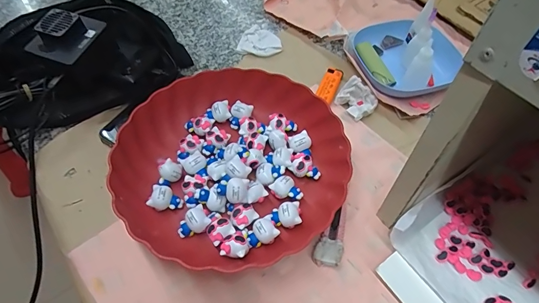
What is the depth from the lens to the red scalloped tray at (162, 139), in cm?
39.9
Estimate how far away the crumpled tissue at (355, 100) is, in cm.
46.4
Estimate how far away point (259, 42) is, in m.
0.545
